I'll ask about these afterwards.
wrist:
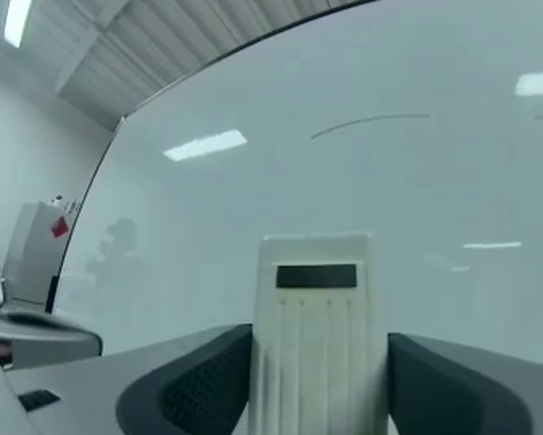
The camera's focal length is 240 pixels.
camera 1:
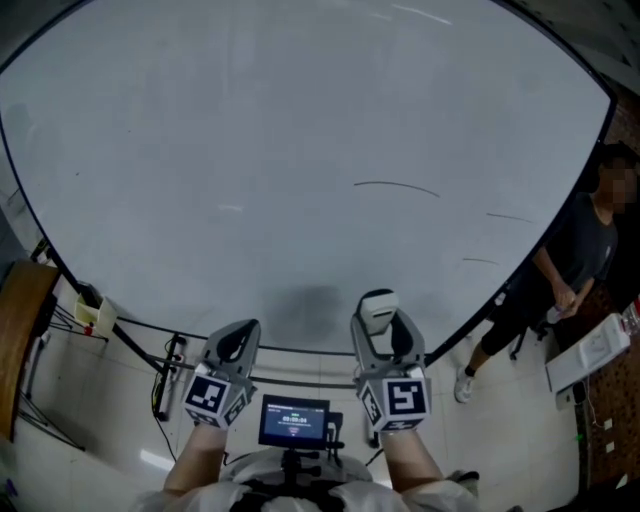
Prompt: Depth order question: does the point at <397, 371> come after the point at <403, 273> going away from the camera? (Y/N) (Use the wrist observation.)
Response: N.

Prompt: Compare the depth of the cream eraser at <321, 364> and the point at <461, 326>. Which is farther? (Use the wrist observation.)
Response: The point at <461, 326>.

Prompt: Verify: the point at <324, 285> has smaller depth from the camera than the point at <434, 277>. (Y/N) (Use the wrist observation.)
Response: Y.

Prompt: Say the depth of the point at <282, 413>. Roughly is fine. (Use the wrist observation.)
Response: 91 mm.

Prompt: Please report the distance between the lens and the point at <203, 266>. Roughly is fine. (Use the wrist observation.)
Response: 272 mm.

